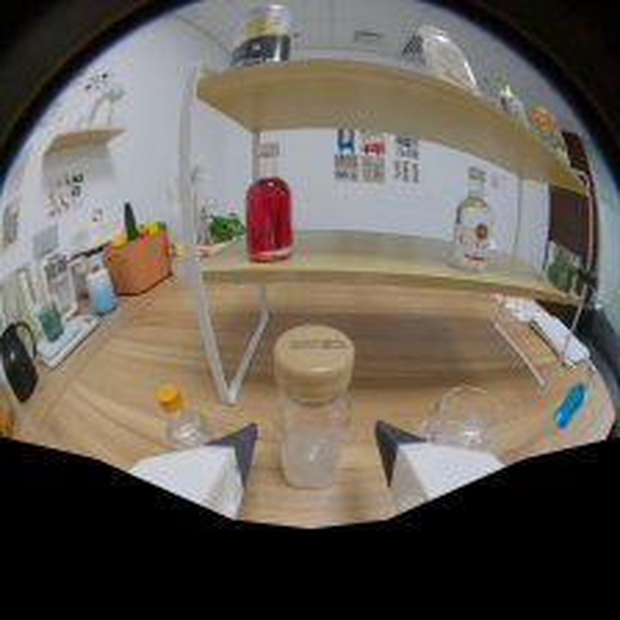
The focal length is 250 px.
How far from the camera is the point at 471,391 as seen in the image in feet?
0.54

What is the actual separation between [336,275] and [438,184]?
6.890 ft

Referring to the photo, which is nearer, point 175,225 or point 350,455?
point 350,455

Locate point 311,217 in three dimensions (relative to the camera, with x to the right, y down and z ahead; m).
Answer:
(0.010, -0.776, 1.884)

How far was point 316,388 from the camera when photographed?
103mm

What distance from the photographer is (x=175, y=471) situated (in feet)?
0.21

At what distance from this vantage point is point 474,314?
45.3 centimetres

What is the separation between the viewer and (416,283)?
6.81 inches

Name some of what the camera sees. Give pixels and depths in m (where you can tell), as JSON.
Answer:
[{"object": "red-filled bottle", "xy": [269, 208], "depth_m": 0.172}, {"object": "small orange-capped container", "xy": [175, 411], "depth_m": 0.143}, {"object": "desk", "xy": [402, 372], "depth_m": 0.304}, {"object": "clear labelled bottle", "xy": [474, 222]}, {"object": "lidded glass jar", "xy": [314, 408]}, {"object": "empty clear glass", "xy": [463, 413]}]

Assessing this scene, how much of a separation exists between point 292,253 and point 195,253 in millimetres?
82

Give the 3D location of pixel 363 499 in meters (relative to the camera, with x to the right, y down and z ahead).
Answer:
(0.046, 0.160, 0.155)

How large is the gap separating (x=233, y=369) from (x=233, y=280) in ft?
0.56

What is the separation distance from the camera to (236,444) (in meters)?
0.10

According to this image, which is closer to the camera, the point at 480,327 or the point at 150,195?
the point at 480,327

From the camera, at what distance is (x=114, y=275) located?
51.1cm

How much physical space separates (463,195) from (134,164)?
2396mm

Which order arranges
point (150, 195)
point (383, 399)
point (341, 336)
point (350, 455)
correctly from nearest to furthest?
point (341, 336) < point (350, 455) < point (383, 399) < point (150, 195)

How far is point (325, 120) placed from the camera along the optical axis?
0.23 metres
